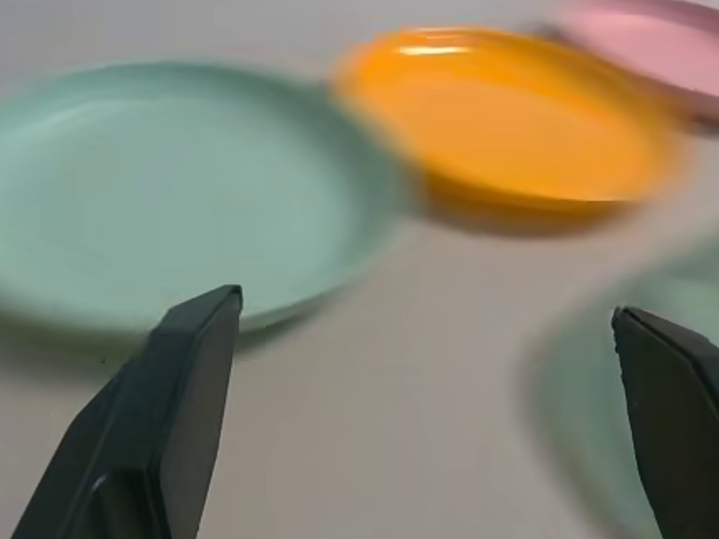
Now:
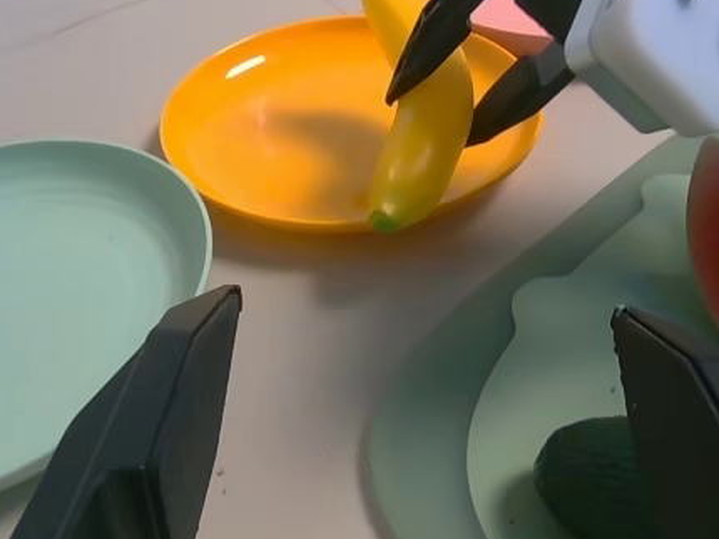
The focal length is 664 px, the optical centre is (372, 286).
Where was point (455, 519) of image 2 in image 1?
[596, 453]
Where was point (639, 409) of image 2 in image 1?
on the gripper
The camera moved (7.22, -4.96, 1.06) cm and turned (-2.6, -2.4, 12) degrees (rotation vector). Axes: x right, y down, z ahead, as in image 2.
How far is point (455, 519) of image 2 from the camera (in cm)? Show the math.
Match in image 1: (596, 453)
Lens distortion: small
Corrected for the turn = (596, 453) rotated by (2.6, 2.4, -12) degrees = (652, 371)
Shift in x = 652 − 455 = 197 px
Pixels from centre = 652 − 372 = 280 px
Depth = (focal length × move right − pixels from centre × move ahead) ÷ shift = (664 × 7.22 − 280 × 1.06) ÷ 197 = (4794.08 − 296.8) ÷ 197 = 4497.28 ÷ 197 = 22.8 cm
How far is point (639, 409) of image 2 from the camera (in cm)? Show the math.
Match in image 1: it moves with the camera, so can't triangulate
Estimated depth ≈ 11.4 cm
